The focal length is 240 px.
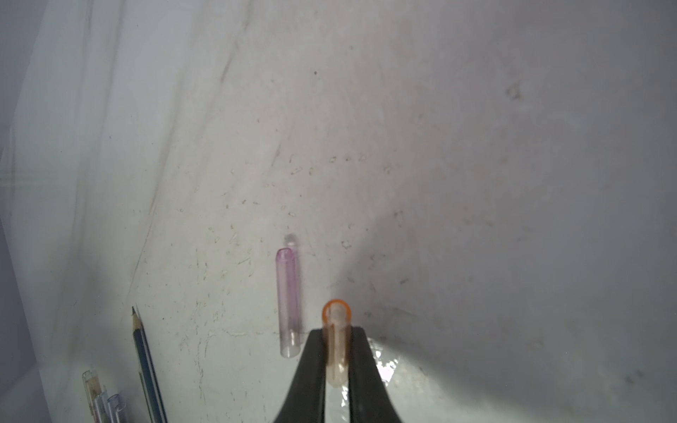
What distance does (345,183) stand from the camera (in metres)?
0.098

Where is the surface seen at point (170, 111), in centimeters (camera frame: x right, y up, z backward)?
(-10.6, 5.7, -15.3)

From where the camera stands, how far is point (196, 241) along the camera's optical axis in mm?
155

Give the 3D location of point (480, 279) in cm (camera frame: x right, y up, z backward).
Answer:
(4.8, -2.2, -7.8)

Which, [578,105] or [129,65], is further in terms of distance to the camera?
[129,65]

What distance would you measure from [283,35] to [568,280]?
0.133 meters

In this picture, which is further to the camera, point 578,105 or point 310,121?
point 310,121

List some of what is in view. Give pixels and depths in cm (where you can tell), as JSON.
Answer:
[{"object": "see-through orange tube cap", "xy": [336, 316]}, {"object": "pink cap", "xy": [288, 300], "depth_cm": 11.4}]

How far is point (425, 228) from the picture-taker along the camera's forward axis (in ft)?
0.278

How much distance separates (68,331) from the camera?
0.330 meters

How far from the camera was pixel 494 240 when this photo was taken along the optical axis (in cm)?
7.5

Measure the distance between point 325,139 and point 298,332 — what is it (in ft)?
0.288

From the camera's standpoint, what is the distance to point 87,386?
30.2cm

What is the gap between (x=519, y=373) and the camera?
7.6cm

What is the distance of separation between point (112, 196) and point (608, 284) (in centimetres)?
30.9

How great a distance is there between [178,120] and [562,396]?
0.692ft

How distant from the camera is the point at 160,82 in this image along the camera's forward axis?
0.155 metres
